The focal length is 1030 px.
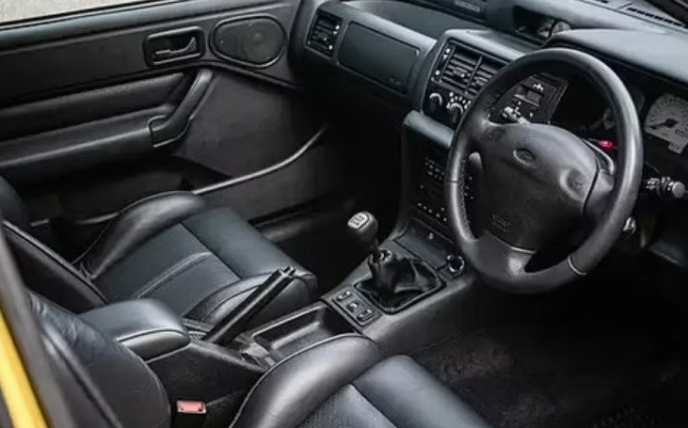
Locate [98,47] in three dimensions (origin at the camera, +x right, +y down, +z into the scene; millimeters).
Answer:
(-622, -422, 2650)

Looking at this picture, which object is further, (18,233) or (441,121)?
(441,121)

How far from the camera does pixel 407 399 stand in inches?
67.3

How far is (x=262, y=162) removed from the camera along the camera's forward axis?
3.02m

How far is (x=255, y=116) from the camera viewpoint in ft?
9.76

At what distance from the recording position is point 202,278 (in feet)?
7.65

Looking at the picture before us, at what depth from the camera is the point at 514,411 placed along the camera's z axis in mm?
2441

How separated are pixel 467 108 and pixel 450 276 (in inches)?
19.4

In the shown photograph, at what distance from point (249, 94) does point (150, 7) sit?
0.39 metres

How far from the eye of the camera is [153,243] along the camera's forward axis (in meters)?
2.47

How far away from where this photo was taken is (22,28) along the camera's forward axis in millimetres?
2551

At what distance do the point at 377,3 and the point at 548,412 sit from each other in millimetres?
1251

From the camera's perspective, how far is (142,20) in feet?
8.88

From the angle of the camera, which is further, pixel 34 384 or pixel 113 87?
pixel 113 87

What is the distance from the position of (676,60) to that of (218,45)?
1327mm

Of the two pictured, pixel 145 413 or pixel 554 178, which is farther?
pixel 554 178

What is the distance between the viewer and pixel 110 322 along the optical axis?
1736 mm

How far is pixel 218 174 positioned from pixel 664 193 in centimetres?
144

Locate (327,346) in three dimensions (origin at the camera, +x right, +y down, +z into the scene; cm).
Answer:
(-3, 23, 182)

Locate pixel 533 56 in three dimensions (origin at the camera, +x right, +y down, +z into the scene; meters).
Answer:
(0.35, -0.29, 1.93)

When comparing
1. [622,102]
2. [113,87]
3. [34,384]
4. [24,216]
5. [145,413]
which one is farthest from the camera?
[113,87]

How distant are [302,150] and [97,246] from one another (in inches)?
30.6

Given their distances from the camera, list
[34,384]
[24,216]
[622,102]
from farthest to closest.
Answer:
1. [24,216]
2. [622,102]
3. [34,384]
